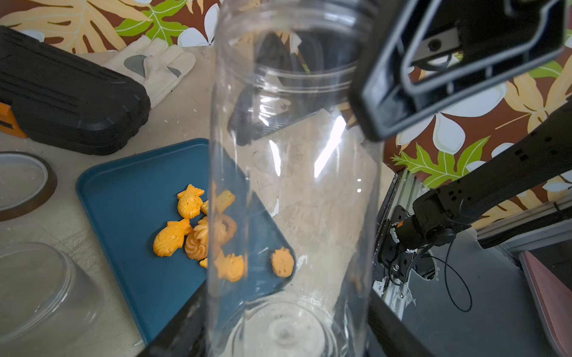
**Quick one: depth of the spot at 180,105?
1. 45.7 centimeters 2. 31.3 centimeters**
1

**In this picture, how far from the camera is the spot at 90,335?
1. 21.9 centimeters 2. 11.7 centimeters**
1

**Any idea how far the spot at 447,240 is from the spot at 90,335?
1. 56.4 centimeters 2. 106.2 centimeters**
1

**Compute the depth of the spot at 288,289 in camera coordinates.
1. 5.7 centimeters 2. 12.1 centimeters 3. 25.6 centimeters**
1

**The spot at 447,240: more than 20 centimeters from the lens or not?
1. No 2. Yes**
2

